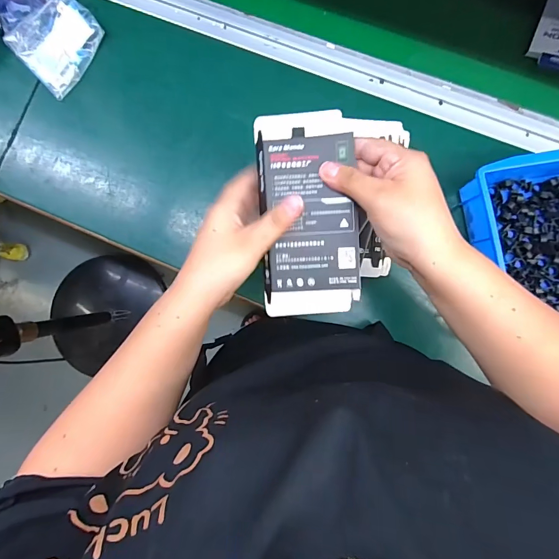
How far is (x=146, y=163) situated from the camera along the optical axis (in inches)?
18.05

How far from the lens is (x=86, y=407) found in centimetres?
28.3

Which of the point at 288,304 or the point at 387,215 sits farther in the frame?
the point at 288,304

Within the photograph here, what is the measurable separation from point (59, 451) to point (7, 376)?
177.0 centimetres

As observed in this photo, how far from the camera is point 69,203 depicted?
463 millimetres

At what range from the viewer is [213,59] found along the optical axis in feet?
1.491

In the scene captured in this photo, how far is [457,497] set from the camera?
16.1 centimetres

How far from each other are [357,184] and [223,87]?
272mm

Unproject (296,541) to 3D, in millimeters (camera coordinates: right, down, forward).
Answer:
(6, 101, 154)

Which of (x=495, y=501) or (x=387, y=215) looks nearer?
(x=495, y=501)

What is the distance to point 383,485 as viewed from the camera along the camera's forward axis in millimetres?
171

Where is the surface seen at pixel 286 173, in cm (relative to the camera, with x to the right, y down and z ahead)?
(0.5, -9.2, 31.6)

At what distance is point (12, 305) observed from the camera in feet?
3.857

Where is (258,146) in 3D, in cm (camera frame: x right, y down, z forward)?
(-1.9, -11.7, 31.8)

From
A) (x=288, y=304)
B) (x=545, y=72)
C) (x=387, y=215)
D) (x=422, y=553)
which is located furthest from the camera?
(x=545, y=72)

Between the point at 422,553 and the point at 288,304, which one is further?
the point at 288,304

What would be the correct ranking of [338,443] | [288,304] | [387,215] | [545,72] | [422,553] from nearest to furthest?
[422,553] < [338,443] < [387,215] < [288,304] < [545,72]

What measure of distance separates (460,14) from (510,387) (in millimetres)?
431

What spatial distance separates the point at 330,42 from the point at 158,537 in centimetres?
52.3

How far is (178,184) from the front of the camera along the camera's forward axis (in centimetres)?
45.6

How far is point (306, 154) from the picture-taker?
1.030ft

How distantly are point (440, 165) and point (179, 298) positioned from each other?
0.370m

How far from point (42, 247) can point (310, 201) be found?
116.6 centimetres
